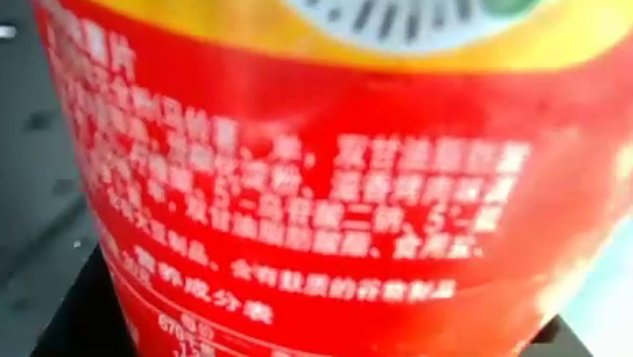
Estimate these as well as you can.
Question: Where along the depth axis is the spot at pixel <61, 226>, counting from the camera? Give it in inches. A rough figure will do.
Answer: Approx. 6 in

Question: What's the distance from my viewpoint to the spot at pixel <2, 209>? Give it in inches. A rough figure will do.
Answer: Approx. 5 in

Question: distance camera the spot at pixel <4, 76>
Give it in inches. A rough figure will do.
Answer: Approx. 4 in

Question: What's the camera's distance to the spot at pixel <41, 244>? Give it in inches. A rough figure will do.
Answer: Approx. 6 in

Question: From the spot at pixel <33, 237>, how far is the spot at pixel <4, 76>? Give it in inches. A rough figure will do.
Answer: Approx. 2 in

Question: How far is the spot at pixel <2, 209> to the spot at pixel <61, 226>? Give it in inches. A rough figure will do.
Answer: Approx. 1 in

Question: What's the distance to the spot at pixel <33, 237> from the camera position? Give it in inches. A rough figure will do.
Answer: Approx. 6 in

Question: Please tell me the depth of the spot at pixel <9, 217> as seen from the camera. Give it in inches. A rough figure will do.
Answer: Approx. 5 in

